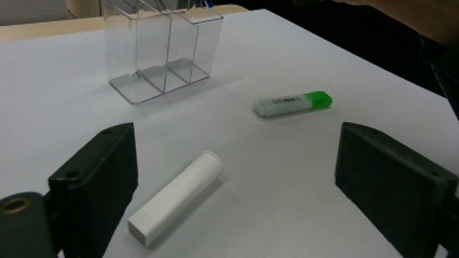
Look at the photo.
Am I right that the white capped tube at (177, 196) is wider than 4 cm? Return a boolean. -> False
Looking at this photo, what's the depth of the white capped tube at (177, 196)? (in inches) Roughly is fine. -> It's about 8 in away.
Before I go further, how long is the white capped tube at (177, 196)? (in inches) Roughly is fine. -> Roughly 4 in.
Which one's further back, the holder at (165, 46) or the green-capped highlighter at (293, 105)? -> The green-capped highlighter is deeper.
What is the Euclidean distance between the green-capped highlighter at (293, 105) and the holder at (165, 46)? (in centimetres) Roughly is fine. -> Estimated: 18 cm.
